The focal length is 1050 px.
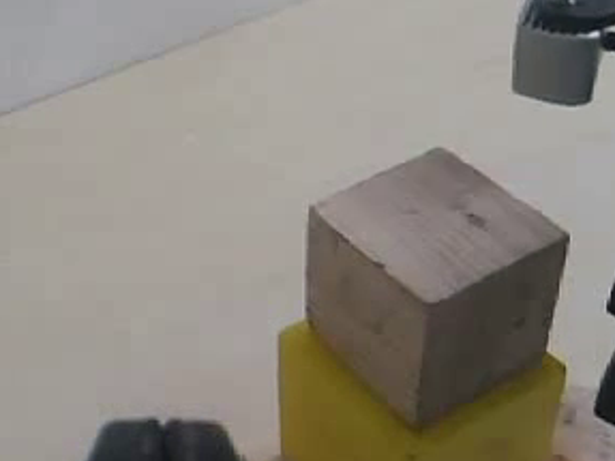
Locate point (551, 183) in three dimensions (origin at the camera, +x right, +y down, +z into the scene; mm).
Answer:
(136, -27, 624)

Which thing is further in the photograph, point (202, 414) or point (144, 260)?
point (144, 260)

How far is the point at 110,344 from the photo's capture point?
0.524 meters

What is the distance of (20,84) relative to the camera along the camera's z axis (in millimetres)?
681

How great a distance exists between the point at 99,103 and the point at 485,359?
44.8cm

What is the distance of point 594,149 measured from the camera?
2.130 ft

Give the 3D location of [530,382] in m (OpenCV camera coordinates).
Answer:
(0.064, 0.044, 0.320)

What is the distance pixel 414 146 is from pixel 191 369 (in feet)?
0.721

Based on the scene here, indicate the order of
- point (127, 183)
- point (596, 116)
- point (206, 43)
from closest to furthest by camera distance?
point (127, 183), point (596, 116), point (206, 43)

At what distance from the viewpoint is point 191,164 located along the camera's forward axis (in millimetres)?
640

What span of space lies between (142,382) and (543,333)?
0.797ft

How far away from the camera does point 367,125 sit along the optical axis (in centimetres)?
67.1

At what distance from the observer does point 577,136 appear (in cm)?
65.9

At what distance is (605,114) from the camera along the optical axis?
676 mm

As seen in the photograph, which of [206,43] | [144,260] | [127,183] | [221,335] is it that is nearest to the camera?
[221,335]

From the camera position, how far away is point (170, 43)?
0.740 m

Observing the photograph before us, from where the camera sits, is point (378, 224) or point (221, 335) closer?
point (378, 224)

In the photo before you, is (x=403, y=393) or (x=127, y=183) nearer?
(x=403, y=393)

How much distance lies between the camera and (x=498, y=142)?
25.80 inches

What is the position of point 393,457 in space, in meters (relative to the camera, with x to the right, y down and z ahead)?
(0.024, 0.064, 0.305)

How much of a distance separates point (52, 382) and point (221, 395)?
3.28 inches

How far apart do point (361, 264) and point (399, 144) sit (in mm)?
372

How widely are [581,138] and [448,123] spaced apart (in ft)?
0.250
